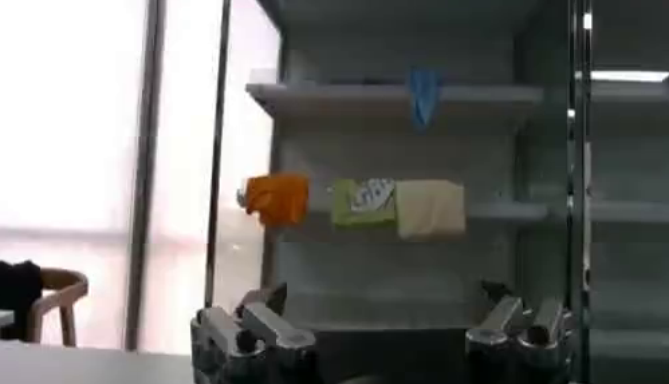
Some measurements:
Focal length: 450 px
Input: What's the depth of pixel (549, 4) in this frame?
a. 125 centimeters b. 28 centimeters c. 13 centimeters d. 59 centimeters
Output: a
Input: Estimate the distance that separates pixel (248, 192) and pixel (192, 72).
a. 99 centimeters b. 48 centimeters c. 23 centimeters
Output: a
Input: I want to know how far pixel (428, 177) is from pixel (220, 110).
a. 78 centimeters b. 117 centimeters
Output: a
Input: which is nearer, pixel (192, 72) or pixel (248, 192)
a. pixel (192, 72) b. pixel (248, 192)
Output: b
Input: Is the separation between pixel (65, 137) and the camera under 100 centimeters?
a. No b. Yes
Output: a
